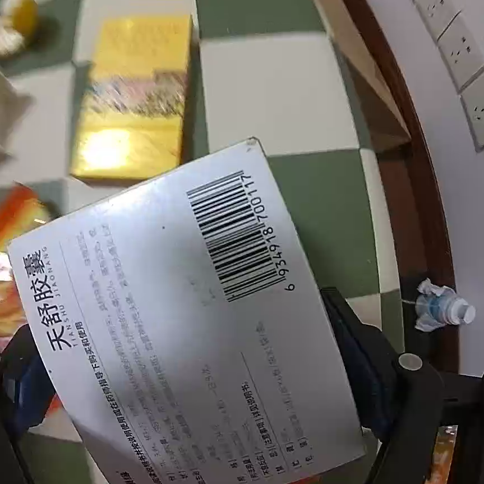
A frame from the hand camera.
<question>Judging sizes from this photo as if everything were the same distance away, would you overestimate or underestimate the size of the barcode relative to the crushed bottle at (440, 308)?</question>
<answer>overestimate</answer>
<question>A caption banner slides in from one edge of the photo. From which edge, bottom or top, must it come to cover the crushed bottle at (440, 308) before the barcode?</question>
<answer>bottom</answer>
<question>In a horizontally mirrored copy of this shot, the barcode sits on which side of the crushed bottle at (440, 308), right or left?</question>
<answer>right</answer>
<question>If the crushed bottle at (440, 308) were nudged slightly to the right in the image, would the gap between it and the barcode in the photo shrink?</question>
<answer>no</answer>
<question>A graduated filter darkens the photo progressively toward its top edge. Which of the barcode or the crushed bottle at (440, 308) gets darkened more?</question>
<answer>the barcode</answer>
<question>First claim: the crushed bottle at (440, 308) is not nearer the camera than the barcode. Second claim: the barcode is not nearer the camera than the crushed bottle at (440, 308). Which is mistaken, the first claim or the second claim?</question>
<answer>the second claim</answer>
